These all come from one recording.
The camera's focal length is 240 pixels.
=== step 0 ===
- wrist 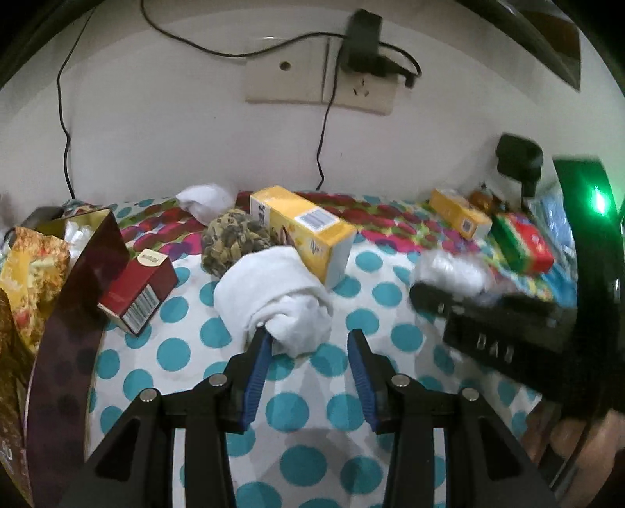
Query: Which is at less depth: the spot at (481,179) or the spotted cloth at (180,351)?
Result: spotted cloth at (180,351)
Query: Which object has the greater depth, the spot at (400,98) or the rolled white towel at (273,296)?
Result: spot at (400,98)
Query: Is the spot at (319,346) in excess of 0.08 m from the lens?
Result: Yes.
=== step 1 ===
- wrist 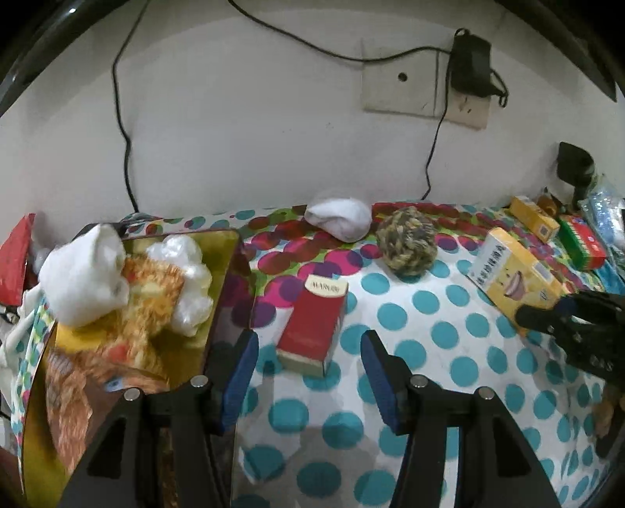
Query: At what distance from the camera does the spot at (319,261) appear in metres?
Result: 0.22
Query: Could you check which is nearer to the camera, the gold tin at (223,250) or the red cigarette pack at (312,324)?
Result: red cigarette pack
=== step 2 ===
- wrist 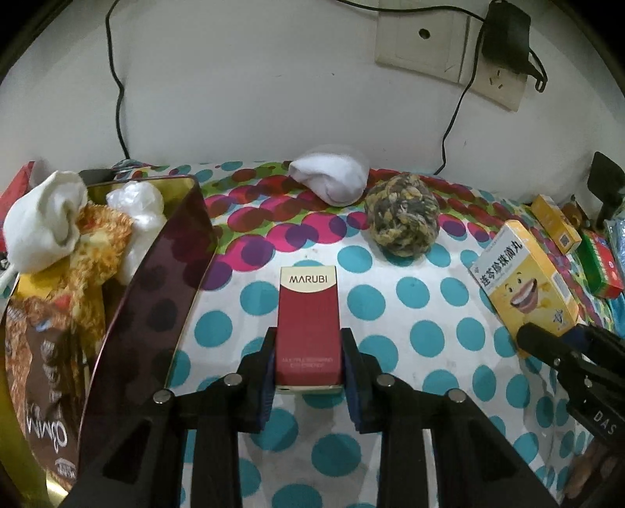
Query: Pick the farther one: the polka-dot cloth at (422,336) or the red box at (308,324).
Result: polka-dot cloth
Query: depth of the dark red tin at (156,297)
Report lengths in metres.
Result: 0.10
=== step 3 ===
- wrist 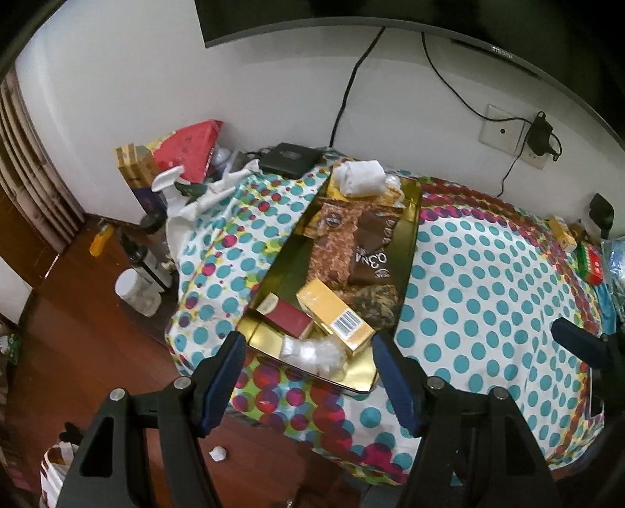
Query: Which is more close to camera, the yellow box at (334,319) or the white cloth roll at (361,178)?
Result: yellow box
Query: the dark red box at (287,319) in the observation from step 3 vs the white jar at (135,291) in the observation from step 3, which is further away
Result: white jar
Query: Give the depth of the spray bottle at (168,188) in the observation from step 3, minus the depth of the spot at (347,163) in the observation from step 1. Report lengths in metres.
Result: 0.16
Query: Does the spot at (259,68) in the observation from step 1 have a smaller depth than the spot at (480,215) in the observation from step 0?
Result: Yes.
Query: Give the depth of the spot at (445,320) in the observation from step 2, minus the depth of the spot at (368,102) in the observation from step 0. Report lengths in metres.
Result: -0.09
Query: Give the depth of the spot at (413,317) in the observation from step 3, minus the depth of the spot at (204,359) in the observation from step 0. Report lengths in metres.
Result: 0.15
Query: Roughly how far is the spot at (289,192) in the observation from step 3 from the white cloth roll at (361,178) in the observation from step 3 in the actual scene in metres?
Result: 0.18
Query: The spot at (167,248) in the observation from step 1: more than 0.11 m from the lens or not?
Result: Yes.
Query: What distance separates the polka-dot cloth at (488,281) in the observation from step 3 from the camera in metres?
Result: 0.30
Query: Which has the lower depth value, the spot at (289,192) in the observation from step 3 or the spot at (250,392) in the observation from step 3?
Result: spot at (250,392) in the observation from step 3
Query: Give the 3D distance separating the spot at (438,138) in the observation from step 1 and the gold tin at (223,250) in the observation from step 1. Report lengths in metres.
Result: 0.27
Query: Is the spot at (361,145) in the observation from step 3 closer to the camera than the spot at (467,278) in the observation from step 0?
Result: No.
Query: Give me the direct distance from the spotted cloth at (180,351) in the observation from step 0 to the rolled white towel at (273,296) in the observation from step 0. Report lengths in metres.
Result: 0.08
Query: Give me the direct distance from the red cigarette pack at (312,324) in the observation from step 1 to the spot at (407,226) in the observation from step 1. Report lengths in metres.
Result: 0.10
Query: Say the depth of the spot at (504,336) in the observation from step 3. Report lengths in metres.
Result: 0.24
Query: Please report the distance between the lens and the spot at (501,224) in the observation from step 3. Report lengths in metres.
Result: 0.36
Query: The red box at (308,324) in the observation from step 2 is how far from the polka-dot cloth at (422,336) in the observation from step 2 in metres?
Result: 0.07
